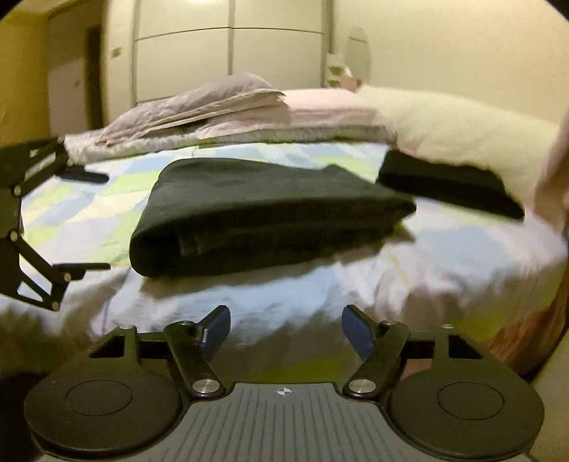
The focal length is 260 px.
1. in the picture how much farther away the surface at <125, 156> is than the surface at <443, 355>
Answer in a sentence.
With the surface at <443, 355> set to zero depth, the surface at <125, 156> sits at 79.7 centimeters.
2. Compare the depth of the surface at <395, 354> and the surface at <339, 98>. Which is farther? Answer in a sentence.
Comparing the surface at <395, 354> with the surface at <339, 98>, the object at greater depth is the surface at <339, 98>.
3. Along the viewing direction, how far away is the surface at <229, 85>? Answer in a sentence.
Relative to the camera, the surface at <229, 85> sits at a depth of 87.6 centimeters.
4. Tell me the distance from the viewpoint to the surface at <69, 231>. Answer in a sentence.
The distance between the lens and the surface at <69, 231> is 38.8 centimeters.
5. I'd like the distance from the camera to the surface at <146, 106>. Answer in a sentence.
The depth of the surface at <146, 106> is 87.9 centimeters.
